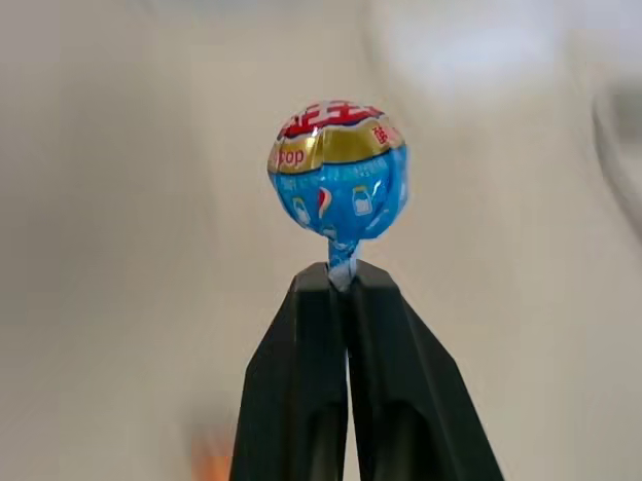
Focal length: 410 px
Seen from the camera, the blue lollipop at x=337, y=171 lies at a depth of 80 mm.
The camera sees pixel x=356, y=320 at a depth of 74 mm.
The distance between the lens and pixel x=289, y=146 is 85 mm.
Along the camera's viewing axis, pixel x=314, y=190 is 81 mm out.
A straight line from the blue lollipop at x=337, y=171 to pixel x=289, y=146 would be 13 mm long.
